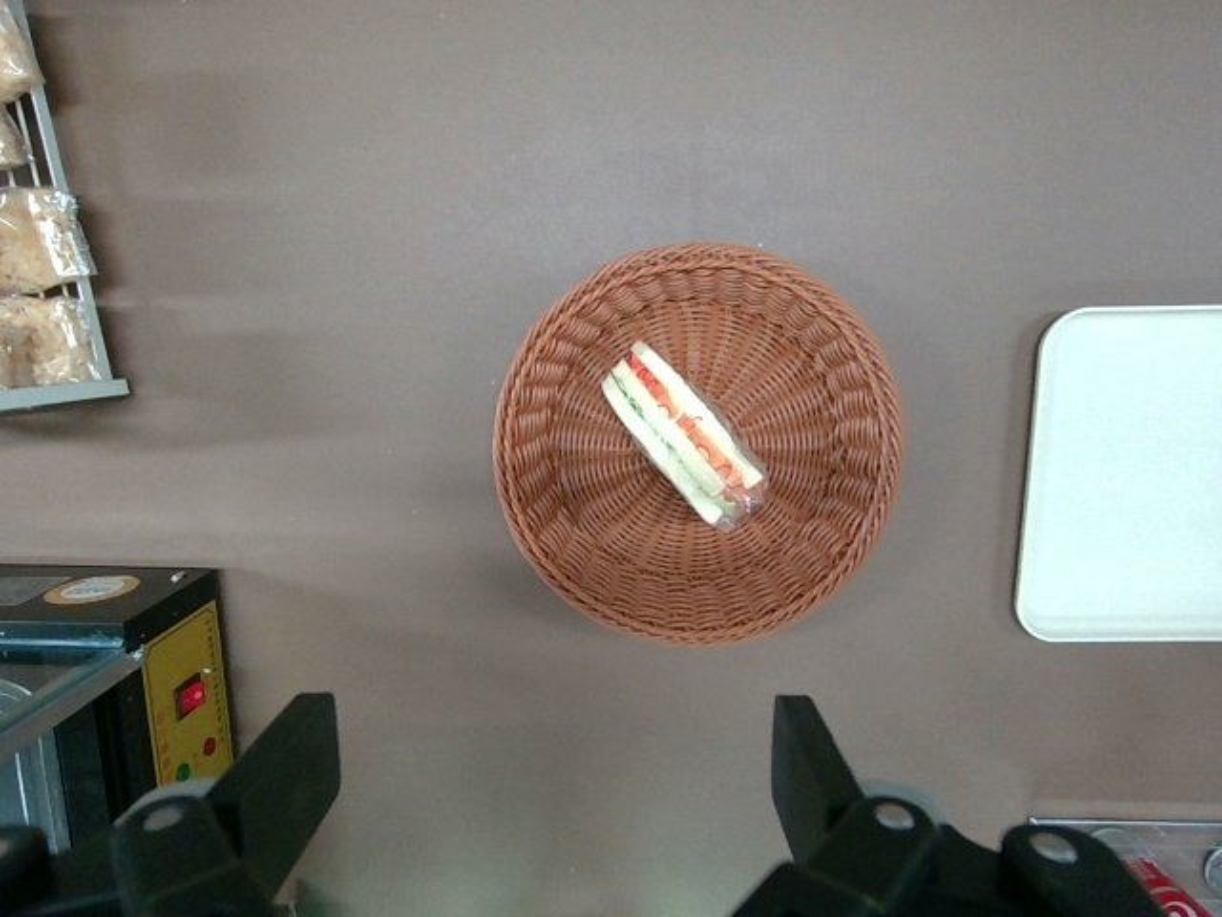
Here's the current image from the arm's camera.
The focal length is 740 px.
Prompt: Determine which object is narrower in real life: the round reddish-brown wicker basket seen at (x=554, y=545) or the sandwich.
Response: sandwich

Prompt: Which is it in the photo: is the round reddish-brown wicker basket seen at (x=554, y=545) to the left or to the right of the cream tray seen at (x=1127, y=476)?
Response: left

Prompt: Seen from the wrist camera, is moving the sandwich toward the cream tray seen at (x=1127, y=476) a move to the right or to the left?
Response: right

